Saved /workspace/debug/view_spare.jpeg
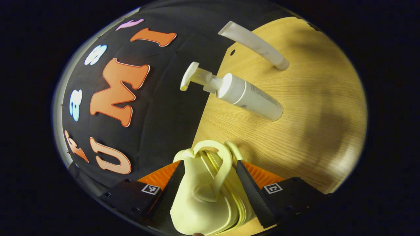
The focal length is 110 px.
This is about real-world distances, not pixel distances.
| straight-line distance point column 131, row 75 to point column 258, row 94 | 63.2 centimetres |
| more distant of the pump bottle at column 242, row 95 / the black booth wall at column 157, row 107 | The black booth wall |
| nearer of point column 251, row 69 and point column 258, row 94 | Point column 258, row 94 |
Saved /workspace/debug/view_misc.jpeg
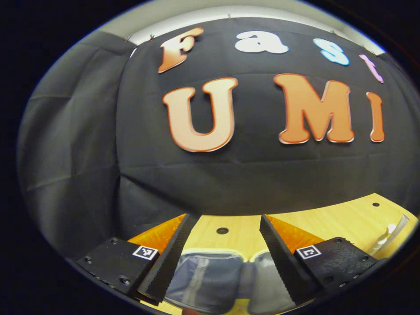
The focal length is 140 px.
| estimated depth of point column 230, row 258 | 33.6 centimetres |
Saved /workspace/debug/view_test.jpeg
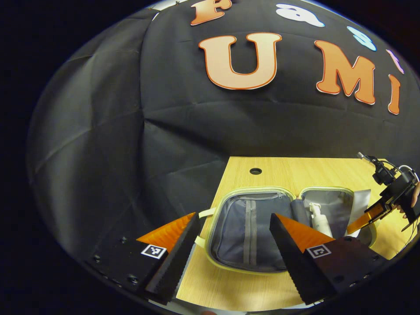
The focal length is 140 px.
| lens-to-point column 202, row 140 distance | 71.6 centimetres |
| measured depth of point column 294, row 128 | 54.7 centimetres |
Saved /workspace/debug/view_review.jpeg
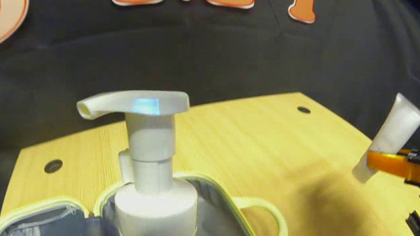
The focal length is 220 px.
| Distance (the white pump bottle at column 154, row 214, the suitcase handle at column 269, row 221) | 32.9 centimetres |
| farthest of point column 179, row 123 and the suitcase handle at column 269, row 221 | Point column 179, row 123 |
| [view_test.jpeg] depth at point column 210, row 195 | 84.9 centimetres |
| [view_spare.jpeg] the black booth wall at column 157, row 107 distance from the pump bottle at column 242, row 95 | 52.8 centimetres |
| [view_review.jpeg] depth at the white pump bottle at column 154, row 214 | 8.4 centimetres |
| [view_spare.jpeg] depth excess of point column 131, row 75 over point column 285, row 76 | 22.7 centimetres |
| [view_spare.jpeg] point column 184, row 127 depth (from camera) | 65.0 centimetres |
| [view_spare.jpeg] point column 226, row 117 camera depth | 41.3 centimetres |
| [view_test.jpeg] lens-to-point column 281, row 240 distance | 9.3 centimetres |
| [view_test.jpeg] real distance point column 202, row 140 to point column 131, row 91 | 49.1 centimetres |
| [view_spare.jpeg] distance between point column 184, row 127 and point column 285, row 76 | 60.3 centimetres |
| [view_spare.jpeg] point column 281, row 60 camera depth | 17.3 centimetres |
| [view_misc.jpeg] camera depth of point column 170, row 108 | 58.3 centimetres |
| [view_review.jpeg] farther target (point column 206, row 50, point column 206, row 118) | Point column 206, row 118 |
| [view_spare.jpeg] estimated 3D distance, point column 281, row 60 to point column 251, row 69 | 17.4 centimetres |
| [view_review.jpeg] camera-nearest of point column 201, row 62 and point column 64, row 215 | Point column 64, row 215 |
